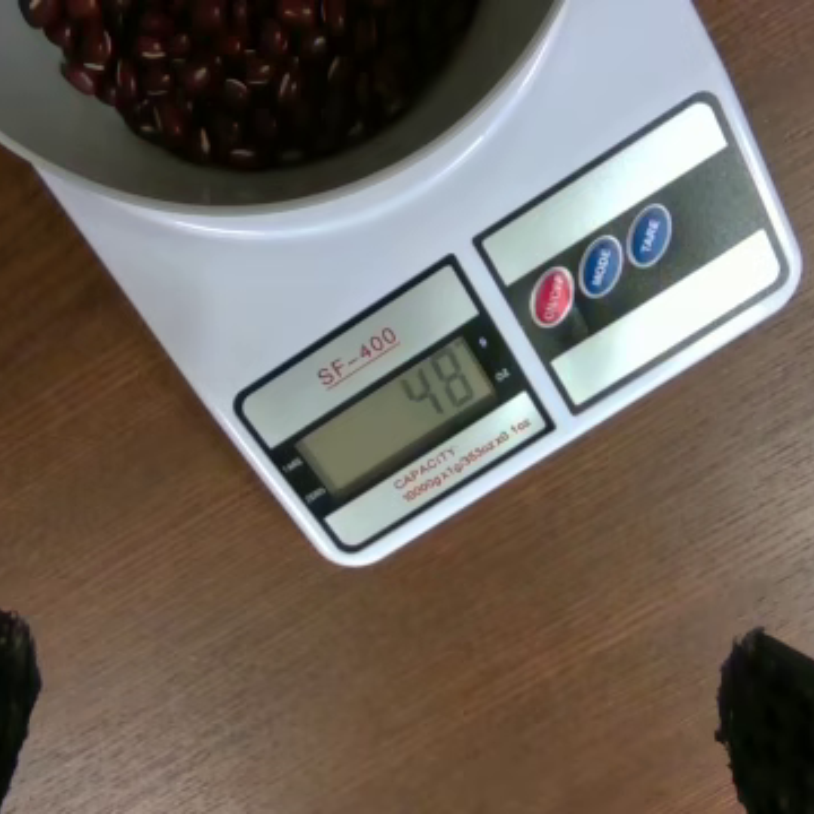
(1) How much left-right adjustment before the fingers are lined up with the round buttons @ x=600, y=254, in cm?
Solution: right 5.4 cm
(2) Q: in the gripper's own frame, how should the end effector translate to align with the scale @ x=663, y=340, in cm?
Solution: right 7.3 cm; up 0.2 cm
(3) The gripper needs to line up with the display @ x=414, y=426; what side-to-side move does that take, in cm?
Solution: right 0.6 cm
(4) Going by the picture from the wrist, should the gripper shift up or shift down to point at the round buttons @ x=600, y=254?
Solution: up
